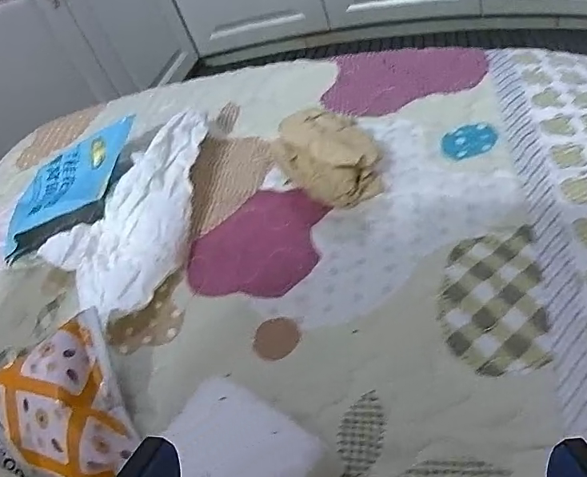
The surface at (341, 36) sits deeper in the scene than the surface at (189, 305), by 1.21 metres.
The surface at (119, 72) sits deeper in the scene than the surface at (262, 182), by 0.93 metres.
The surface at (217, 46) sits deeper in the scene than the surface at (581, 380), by 1.40 metres.
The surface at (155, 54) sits 1.36 metres from the camera.
